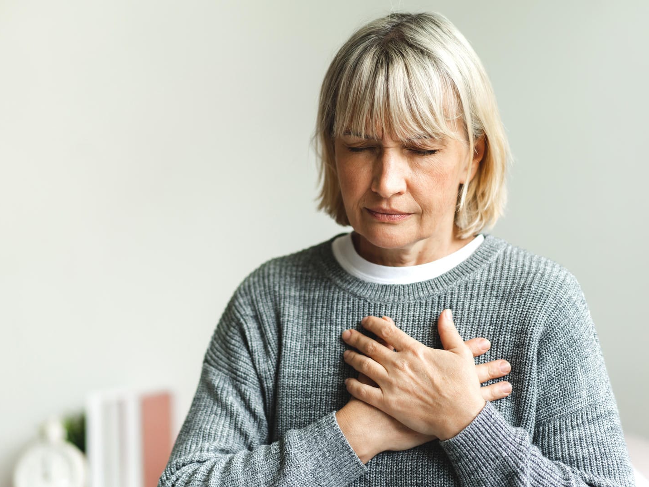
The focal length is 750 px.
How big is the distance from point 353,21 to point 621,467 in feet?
6.03

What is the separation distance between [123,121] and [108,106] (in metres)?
0.08

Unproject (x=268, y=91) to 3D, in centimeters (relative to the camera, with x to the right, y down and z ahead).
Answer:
(-20, -54, 264)

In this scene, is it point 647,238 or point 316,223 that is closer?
point 647,238

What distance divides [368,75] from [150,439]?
1883 millimetres

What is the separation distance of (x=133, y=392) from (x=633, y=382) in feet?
5.24

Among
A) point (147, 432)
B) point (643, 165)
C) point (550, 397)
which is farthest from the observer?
point (147, 432)

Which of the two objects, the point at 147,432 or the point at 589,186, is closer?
the point at 589,186

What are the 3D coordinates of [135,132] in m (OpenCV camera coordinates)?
(-0.68, -0.40, 2.67)

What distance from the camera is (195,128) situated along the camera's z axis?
267 cm

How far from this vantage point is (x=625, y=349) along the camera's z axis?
2.04m

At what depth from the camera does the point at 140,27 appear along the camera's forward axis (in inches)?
104

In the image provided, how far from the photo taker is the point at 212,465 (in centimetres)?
114

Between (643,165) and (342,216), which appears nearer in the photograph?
(342,216)

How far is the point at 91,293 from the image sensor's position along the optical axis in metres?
2.69

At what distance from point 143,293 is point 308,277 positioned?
1.55m

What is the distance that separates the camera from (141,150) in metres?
2.67

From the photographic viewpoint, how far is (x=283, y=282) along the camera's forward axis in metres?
1.30

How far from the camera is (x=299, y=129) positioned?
264cm

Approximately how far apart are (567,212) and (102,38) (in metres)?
1.69

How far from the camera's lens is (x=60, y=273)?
269cm

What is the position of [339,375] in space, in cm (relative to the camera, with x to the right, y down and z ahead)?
(2, 21, 120)

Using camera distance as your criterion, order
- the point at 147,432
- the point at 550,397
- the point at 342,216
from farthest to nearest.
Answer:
the point at 147,432, the point at 342,216, the point at 550,397
